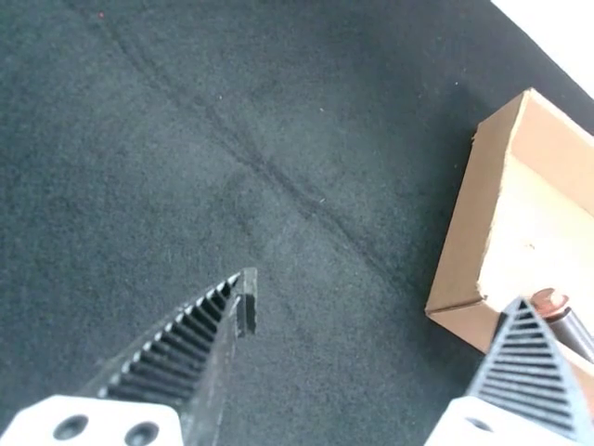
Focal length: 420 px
Does pixel column 148, row 142 lie farther from the camera than pixel column 60, row 343?

yes

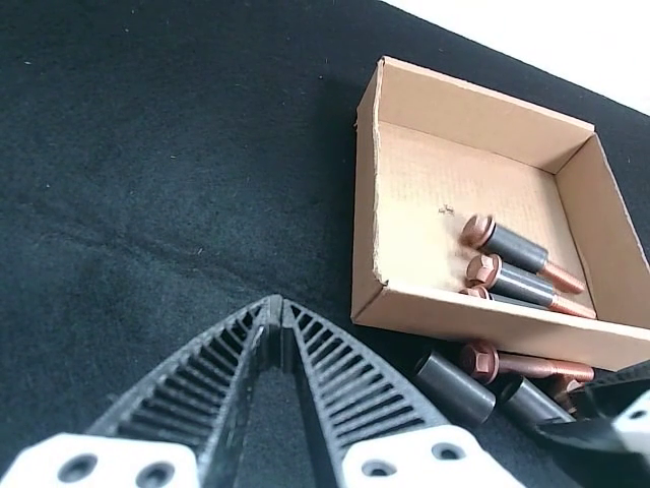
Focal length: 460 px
Does pixel column 313, row 93 lie farther from the camera than pixel column 395, row 283?

yes

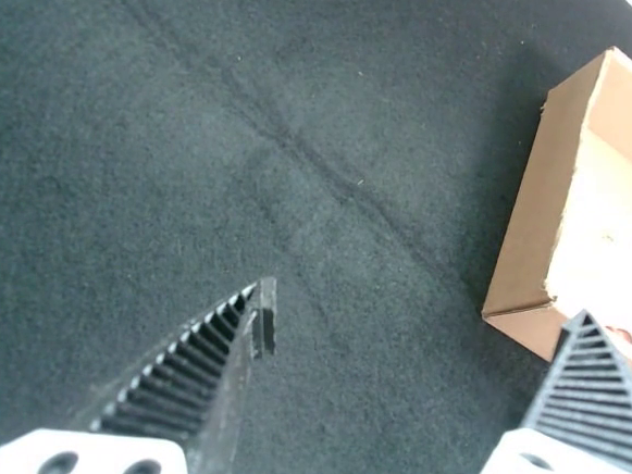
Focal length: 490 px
Does pixel column 79, row 459 lie farther from the camera than pixel column 107, row 151?

no

